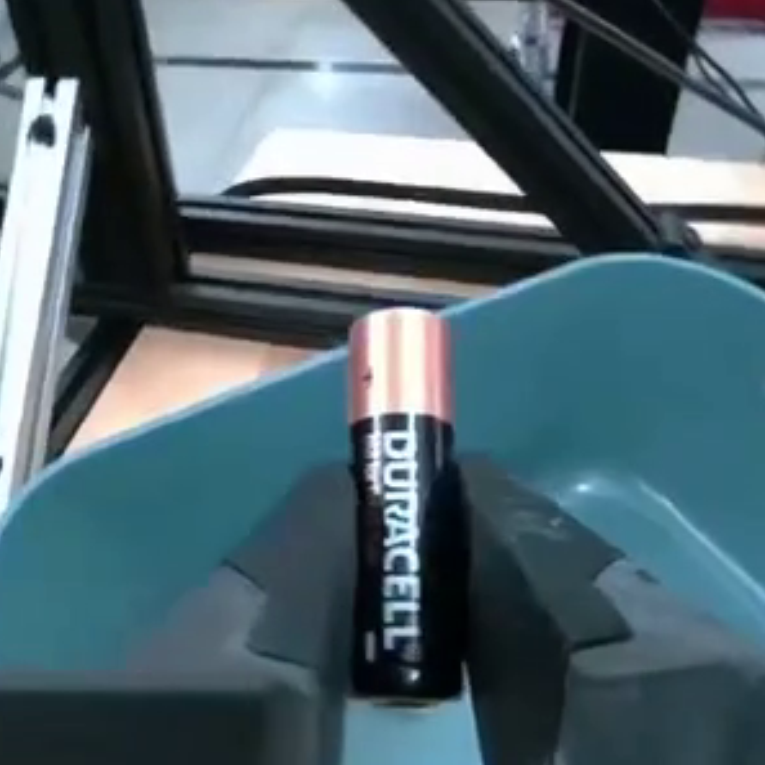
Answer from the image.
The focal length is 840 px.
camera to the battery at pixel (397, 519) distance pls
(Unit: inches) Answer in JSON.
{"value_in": 3.6}
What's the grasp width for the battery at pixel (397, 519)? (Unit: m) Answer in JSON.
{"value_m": 0.011}
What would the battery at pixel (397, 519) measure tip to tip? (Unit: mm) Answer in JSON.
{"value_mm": 45}
